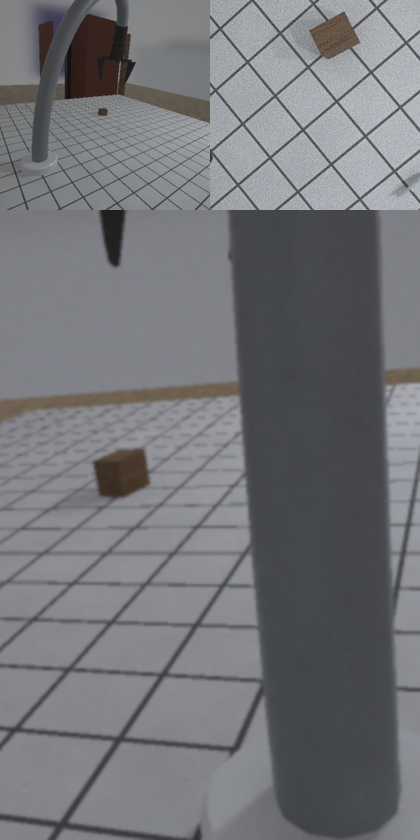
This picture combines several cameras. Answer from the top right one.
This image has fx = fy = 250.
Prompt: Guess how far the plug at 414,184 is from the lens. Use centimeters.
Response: ~25.6 cm

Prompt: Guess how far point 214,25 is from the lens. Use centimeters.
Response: ~32.3 cm

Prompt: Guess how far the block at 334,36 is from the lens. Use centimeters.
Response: ~24.9 cm

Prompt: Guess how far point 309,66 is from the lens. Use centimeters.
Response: ~29.3 cm

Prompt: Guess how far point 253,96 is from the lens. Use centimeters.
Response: ~31.4 cm

